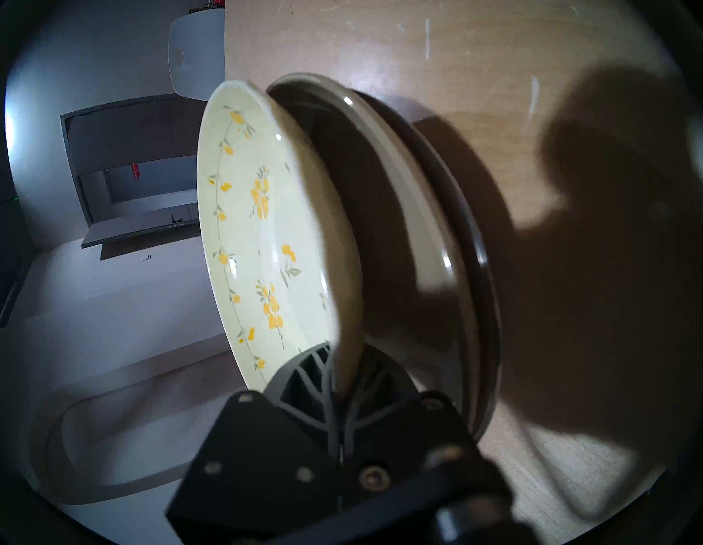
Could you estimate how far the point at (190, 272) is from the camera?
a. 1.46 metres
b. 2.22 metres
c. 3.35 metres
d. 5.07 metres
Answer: b
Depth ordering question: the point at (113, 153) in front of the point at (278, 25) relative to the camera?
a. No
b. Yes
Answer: a
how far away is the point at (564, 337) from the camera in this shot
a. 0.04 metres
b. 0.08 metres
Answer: b
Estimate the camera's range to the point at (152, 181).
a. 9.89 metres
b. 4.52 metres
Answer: b
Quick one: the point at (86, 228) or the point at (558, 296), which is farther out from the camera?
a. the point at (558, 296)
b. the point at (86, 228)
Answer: b
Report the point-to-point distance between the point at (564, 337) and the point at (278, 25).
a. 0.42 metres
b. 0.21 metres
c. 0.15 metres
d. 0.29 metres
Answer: d
